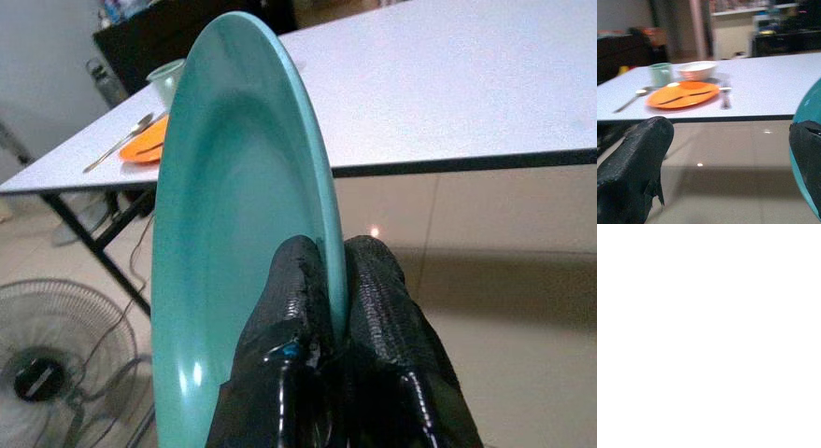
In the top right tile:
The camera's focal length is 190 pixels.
> please estimate depth for the orange plate located at column 682, row 95
a) 969 mm
b) 589 mm
c) 358 mm
b) 589 mm
> Tell me which of the spot at column 619, row 114 and the spoon located at column 630, row 100 sits nearer to the lens.
a) the spoon located at column 630, row 100
b) the spot at column 619, row 114
b) the spot at column 619, row 114
> How far does the spot at column 685, row 83 lie from the point of view of this shot?
a) 652 mm
b) 313 mm
c) 451 mm
d) 217 mm
a) 652 mm
> What's the camera's distance to the mug located at column 659, row 73?
a) 1168 mm
b) 695 mm
b) 695 mm
